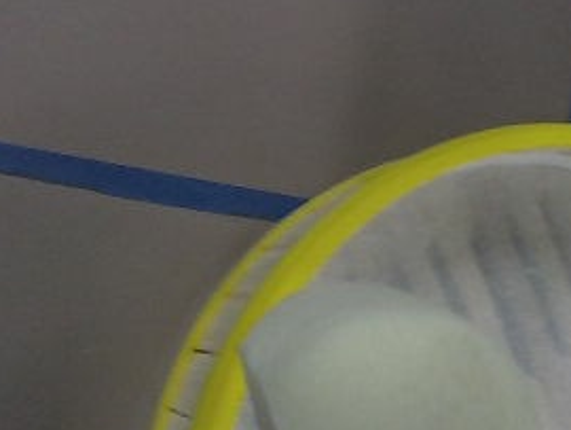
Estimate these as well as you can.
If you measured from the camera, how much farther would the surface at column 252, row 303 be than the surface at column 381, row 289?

65 mm.

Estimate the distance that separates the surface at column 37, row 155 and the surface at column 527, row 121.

160 mm.

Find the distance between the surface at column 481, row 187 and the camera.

261 mm.

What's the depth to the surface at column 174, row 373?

288 mm.

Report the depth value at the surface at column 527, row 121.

330 mm.

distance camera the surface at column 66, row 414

283 mm.

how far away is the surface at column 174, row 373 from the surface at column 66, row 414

32 mm.

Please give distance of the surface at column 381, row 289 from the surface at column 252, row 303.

70 mm.

